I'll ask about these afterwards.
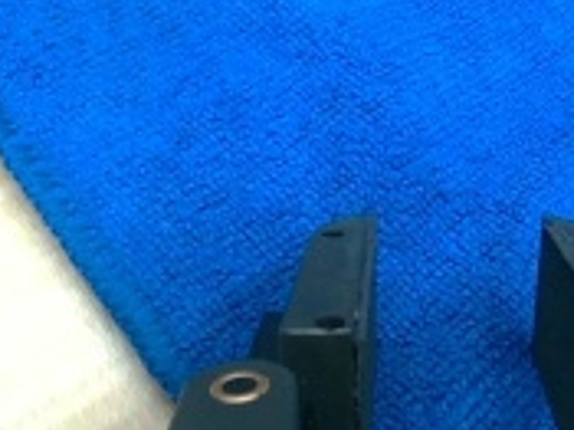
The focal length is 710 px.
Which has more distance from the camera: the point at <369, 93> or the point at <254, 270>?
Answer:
The point at <369, 93>, I'd say.
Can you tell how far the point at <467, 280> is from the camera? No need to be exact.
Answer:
Close to 10cm.
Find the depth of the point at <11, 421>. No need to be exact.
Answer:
Around 11cm.
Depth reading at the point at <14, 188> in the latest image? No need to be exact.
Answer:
11cm, roughly.
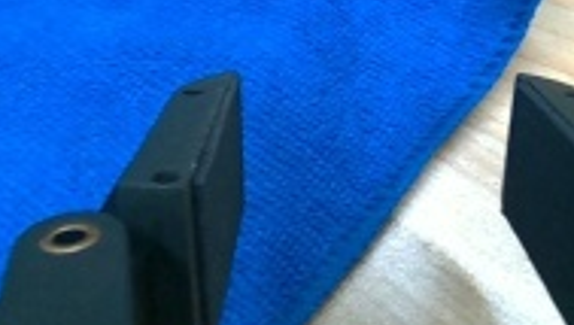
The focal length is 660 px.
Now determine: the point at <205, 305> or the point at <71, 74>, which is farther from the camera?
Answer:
The farther one is the point at <71, 74>.
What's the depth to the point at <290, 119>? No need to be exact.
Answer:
The camera is 14cm from the point at <290, 119>.
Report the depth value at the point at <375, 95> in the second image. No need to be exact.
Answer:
Close to 14cm.
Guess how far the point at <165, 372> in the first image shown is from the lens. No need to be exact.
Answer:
The point at <165, 372> in the first image shown sits about 10cm away.
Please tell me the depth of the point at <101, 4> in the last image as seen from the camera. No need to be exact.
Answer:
It's about 16cm away.
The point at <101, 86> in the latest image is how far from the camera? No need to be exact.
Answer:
About 14cm.
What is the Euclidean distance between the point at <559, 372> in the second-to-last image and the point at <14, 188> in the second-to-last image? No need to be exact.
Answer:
About 8cm apart.
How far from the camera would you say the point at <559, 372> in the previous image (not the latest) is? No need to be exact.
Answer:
Looks like 9cm.
